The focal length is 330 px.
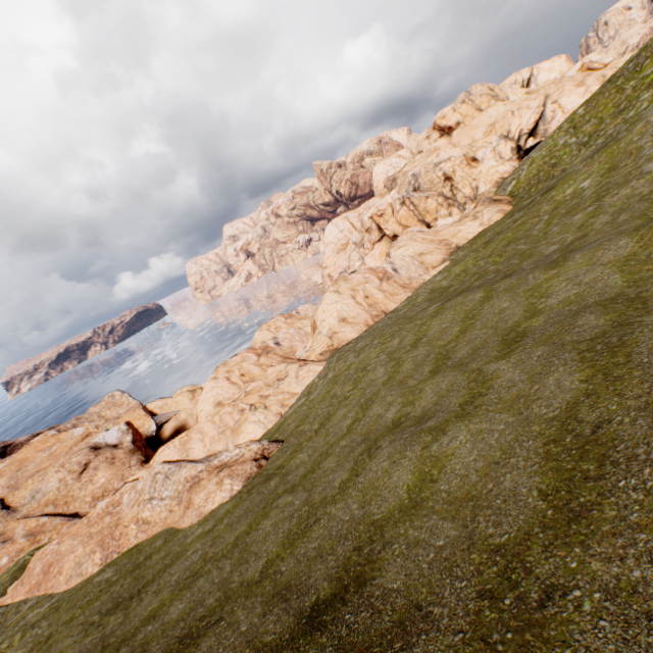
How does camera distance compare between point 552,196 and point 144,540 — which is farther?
point 552,196

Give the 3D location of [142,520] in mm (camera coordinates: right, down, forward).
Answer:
(-10127, 10688, 17953)

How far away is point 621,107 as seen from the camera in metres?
40.3

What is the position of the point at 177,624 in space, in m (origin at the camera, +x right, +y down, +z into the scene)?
(-3.67, 7.33, 8.02)

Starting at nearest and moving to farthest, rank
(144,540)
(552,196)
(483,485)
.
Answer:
(483,485) < (144,540) < (552,196)

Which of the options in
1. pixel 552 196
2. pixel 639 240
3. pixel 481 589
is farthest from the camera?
pixel 552 196

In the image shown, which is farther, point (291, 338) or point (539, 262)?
point (291, 338)

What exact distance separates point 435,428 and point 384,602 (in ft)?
15.6

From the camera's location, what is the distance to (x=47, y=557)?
1966 cm

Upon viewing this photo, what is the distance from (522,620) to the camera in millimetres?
3613

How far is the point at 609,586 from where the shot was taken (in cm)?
336

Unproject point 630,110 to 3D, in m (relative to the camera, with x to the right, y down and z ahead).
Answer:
(35.56, -25.28, 38.25)

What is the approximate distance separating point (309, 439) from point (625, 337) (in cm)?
1339

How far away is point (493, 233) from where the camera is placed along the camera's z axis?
34.5m

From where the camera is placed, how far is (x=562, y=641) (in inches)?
126

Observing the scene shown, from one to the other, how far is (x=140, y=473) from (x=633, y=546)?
99.8 feet

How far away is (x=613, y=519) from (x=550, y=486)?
3.78ft

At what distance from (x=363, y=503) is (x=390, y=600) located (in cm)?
337

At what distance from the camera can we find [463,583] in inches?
180

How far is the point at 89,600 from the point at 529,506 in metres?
17.6

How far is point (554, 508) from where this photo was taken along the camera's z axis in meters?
4.64

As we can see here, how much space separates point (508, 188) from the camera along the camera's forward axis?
51.6 m
